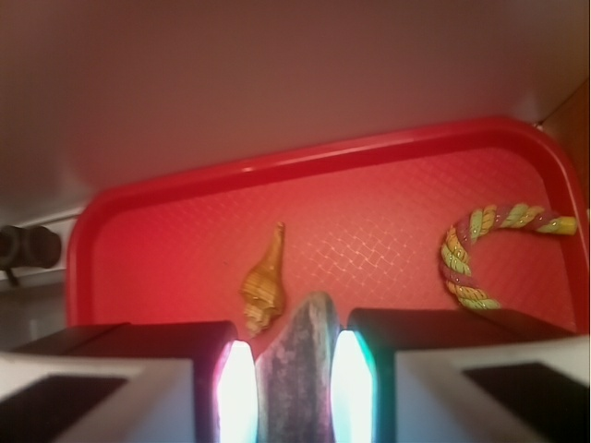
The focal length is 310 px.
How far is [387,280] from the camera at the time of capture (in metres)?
0.218

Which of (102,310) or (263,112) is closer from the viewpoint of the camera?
(263,112)

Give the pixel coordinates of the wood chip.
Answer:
(297, 370)

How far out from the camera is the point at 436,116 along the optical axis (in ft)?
0.685

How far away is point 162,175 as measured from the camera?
25.1cm

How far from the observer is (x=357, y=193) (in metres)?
0.234

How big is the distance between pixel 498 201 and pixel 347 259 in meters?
0.117

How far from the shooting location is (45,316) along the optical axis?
10.87 inches

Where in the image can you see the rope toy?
[455, 257]

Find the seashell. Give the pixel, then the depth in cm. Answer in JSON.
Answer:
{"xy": [266, 287], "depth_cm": 21.3}

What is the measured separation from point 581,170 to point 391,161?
0.435ft

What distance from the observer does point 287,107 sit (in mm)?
185

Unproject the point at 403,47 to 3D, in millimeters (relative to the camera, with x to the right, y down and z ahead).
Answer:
(62, -90, 148)

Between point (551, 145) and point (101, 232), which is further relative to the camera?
point (101, 232)

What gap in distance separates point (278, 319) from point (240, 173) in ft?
0.382

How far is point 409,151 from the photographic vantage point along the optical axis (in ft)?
0.741

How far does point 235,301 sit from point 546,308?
0.223 metres

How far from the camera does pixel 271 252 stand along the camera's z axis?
0.232 meters

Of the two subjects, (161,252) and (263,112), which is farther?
(161,252)

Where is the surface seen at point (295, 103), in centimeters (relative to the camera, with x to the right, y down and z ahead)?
(0.9, -7.4, 18.3)
